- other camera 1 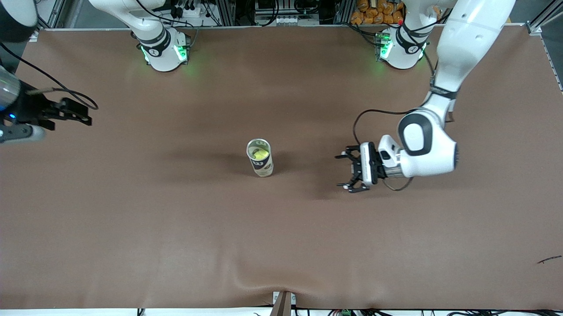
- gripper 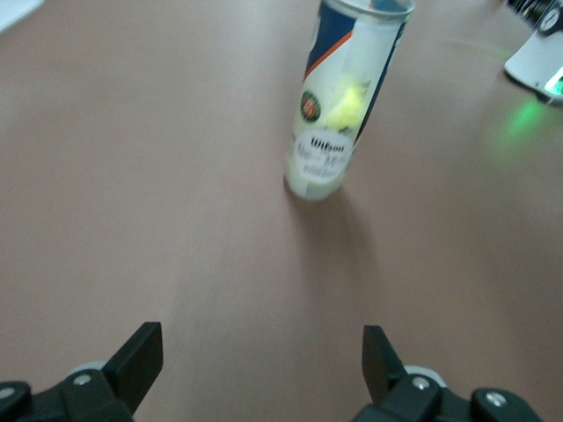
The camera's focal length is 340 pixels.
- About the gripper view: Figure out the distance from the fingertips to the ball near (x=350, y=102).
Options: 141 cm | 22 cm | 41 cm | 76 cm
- 22 cm
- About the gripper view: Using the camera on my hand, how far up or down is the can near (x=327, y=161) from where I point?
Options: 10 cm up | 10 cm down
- 10 cm up
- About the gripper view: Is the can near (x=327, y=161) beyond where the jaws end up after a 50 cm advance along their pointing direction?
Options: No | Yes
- No
